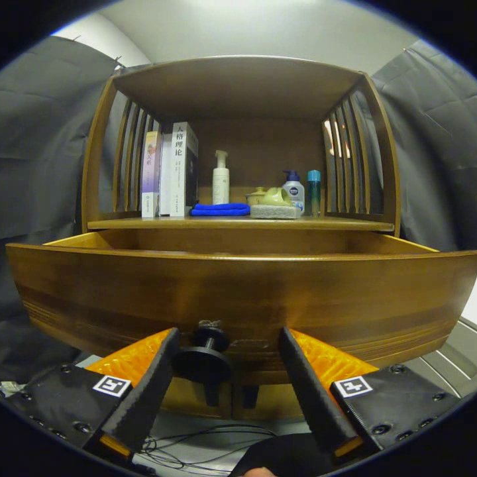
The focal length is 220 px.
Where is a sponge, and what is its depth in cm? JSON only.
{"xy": [261, 211], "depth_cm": 32.9}
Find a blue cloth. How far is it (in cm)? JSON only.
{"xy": [226, 209], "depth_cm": 49.0}
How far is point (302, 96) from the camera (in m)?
0.412
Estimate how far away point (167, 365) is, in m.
0.108
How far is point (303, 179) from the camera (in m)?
0.622
